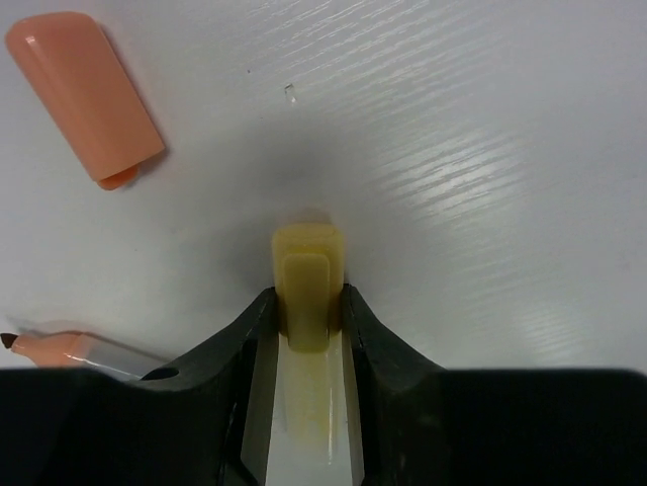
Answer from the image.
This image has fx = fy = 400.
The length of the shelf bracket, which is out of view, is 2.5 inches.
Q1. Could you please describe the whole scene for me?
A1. A black gripper reaches in from the bottom and has its two fingers around a yellow, pen-like object over a glossy white surface. To the left are an orange cap-like piece and an orange marker with its dark tip exposed.

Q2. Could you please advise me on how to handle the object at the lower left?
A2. Hold it by its body and keep its exposed tip from touching the surface.

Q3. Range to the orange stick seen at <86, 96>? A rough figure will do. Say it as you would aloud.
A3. ten centimetres

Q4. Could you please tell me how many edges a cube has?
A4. Twelve edges.

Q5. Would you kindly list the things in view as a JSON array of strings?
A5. ["black gripper", "yellow pen-like object", "orange cap-like piece", "orange marker", "white surface"]

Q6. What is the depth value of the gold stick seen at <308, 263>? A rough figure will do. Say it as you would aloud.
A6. thirteen centimetres

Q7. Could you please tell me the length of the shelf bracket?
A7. The shelf bracket is 2.5 inches long.

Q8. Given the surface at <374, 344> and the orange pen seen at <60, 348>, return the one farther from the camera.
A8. the orange pen seen at <60, 348>

